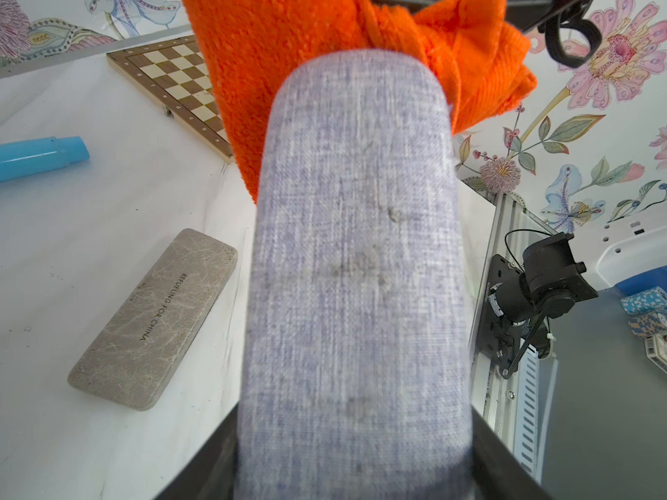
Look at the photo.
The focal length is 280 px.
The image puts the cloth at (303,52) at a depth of 0.09 meters.
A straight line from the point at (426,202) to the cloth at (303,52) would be 0.06 meters long.
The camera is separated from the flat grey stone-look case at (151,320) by 0.27 meters.
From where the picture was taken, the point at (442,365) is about 0.07 meters away.
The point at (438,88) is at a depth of 0.08 meters.
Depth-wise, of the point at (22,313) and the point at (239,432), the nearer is the point at (239,432).
